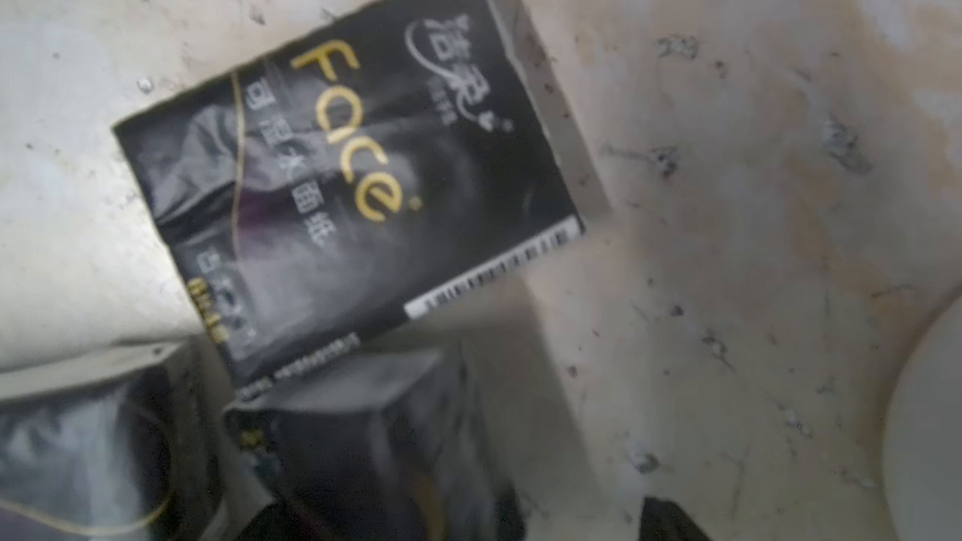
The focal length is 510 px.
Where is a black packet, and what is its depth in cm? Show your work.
Location: (351, 183)
Edges: (176, 265), (528, 96)
Apparent size = √((528 − 176)² + (265 − 96)²) = 390 px
Actual size ≈ 5.9 cm
Depth = focal length × actual size ÷ apparent size = 510 × 5.9 ÷ 390 = 7.7 cm
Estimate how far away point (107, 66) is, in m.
0.094
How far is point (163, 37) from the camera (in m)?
0.095
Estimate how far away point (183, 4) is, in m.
0.095
